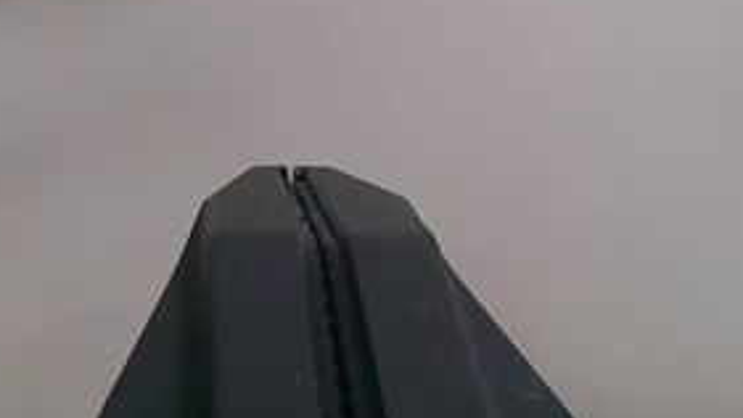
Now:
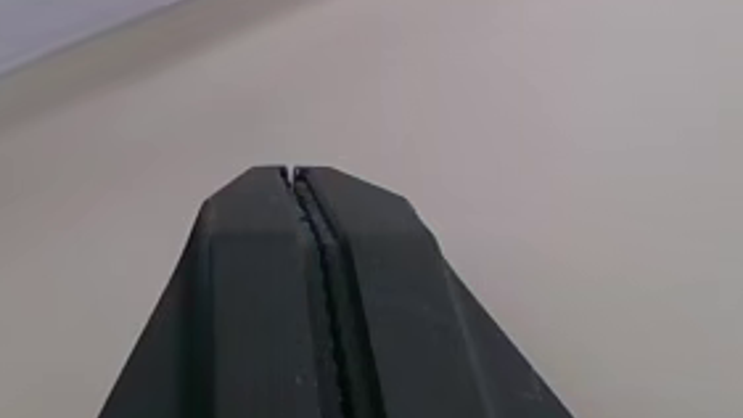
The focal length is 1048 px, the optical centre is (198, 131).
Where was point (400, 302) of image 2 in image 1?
on the gripper
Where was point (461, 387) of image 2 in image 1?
on the gripper
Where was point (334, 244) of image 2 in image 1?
on the gripper
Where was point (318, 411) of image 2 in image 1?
on the gripper
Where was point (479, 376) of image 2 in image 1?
on the gripper
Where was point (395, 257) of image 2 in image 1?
on the gripper
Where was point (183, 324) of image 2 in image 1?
on the gripper
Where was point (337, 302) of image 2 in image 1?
on the gripper
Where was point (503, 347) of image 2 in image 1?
on the gripper
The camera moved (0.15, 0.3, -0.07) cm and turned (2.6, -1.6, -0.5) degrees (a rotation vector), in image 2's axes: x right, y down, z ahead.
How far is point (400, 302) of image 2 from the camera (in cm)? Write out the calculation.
Match in image 1: it moves with the camera, so can't triangulate
Estimated depth ~ 7.0 cm
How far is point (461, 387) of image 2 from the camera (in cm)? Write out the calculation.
Match in image 1: it moves with the camera, so can't triangulate
Estimated depth ~ 6.4 cm
